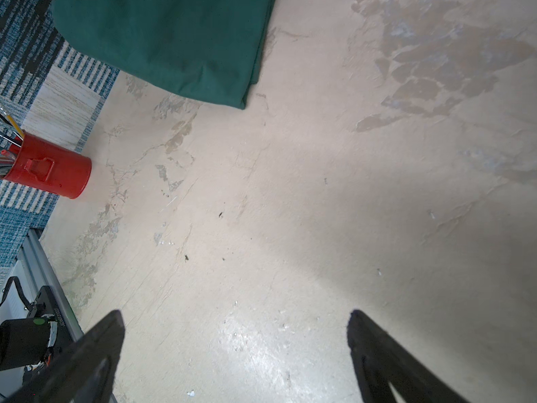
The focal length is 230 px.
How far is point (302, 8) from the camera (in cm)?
28.9
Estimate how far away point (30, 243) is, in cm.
55.4
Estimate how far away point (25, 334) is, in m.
0.33
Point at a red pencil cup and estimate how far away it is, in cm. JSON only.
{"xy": [50, 168], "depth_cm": 42.1}
